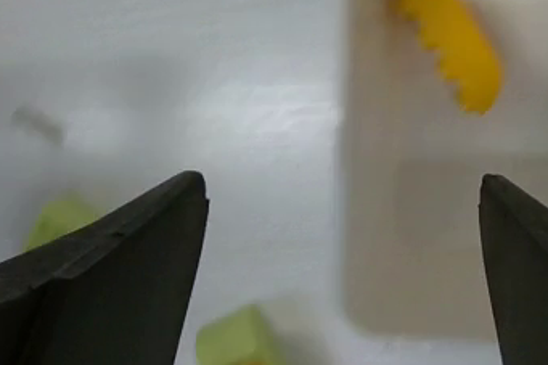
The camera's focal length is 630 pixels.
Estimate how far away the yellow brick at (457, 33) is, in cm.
25.4
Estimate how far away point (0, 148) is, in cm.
31.6
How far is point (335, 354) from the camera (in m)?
0.303
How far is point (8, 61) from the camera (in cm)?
31.3
